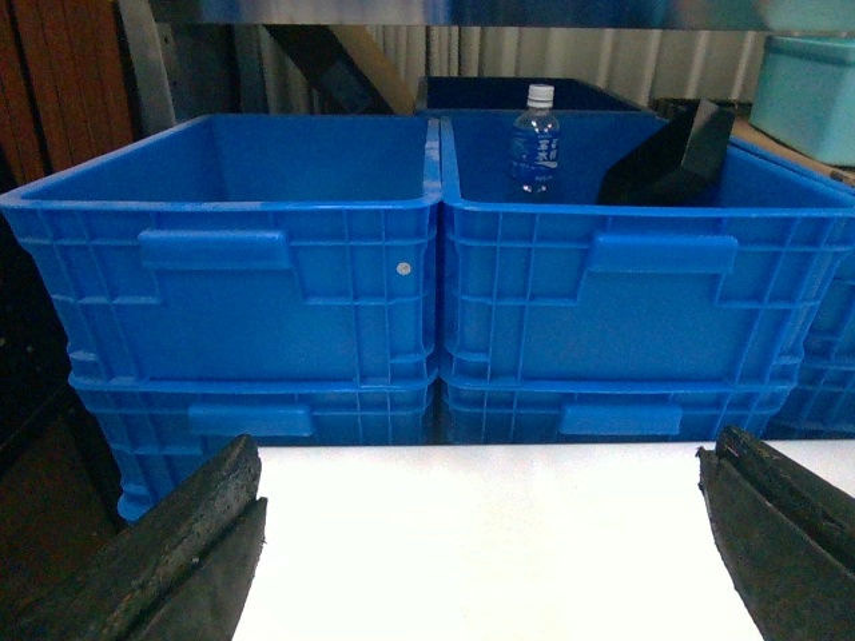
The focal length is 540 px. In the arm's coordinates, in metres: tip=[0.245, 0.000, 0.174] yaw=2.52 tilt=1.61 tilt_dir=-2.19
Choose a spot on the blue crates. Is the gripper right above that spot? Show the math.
Blue crates: pixel (442, 279)
Spot straight below the gripper: below the picture
Gap right in the picture ≈ -0.005 m
Gap up in the picture ≈ 0.335 m
Picture right, in the arm's axes = (cos(yaw), sin(yaw)) = (cos(2.52), sin(2.52)) = (-0.813, 0.582)
Picture up, in the arm's axes = (-sin(yaw), cos(yaw)) = (-0.582, -0.813)
Move = gap right × picture right + gap up × picture up = -0.005 × (-0.813, 0.582) + 0.335 × (-0.582, -0.813) = (-0.191, -0.275) m
Target = tip + move = (0.245, 0.000) + (-0.191, -0.275) = (0.054, -0.275) m
Distance to move = √((-0.191)² + (-0.275)²) = 0.335 m
Lined up (within 0.02 m)? 0.335 ≥ 0.02, so no
